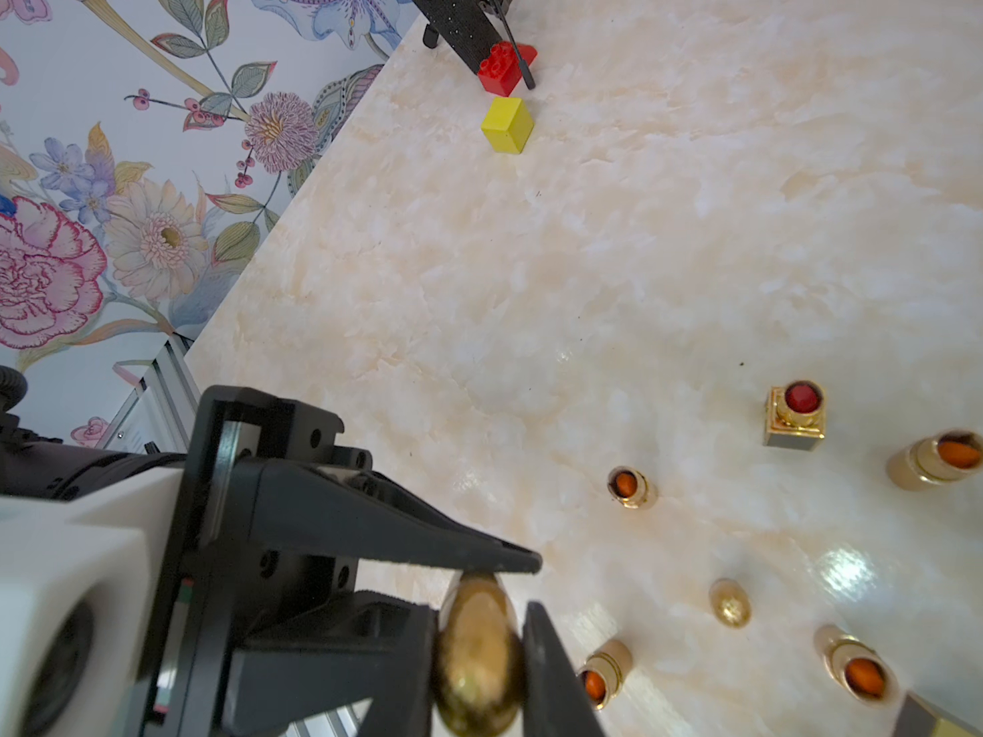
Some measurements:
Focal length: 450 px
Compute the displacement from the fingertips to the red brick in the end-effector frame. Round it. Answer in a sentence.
The gripper-frame move from the fingertips to the red brick is 1 inch right, 6 inches up and 17 inches forward.

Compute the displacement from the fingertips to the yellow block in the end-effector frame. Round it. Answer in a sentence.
The gripper-frame move from the fingertips to the yellow block is 1 inch right, 4 inches up and 14 inches forward.

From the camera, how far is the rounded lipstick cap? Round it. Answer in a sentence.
The depth of the rounded lipstick cap is 3 inches.

